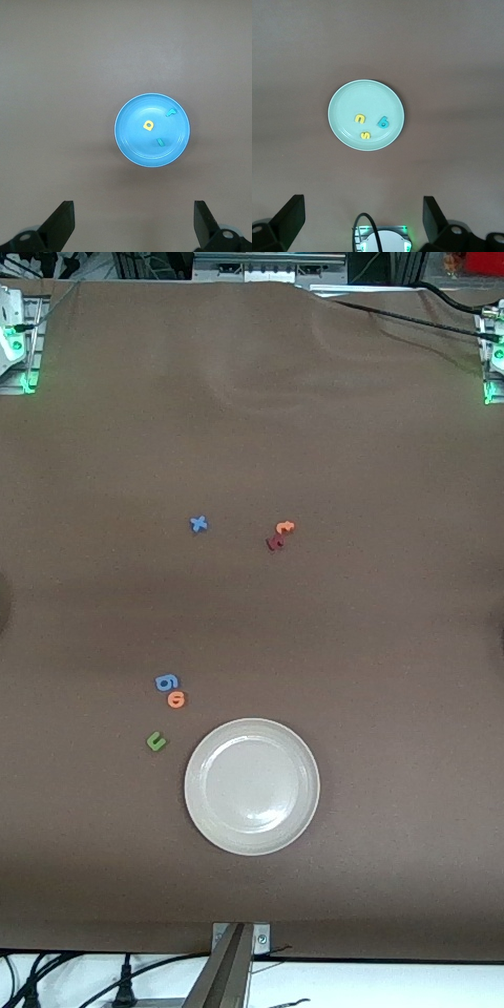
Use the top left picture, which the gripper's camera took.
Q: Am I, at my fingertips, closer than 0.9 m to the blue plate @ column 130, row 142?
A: yep
